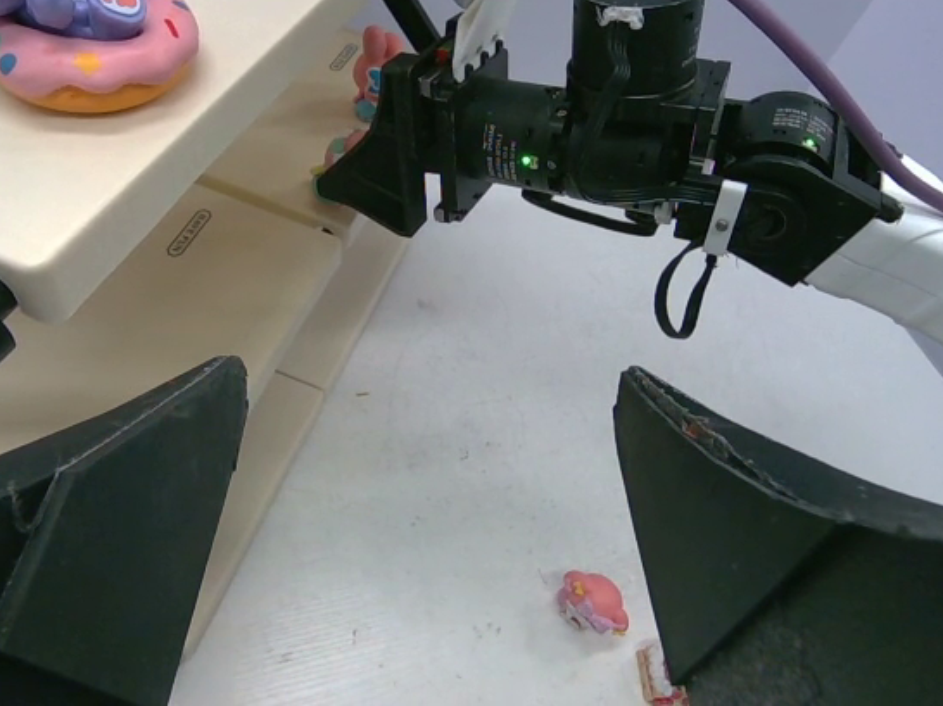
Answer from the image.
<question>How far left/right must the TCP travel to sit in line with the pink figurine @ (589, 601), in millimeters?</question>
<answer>Around 110 mm to the right.</answer>
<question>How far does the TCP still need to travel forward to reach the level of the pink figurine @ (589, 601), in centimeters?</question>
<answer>Approximately 6.8 cm.</answer>
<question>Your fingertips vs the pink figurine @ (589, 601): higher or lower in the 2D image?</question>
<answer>In the 2D image, the fingertips appear higher than the pink figurine @ (589, 601).</answer>
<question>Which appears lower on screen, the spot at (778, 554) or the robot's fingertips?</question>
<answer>In the picture, the spot at (778, 554) appears lower than the robot's fingertips.</answer>
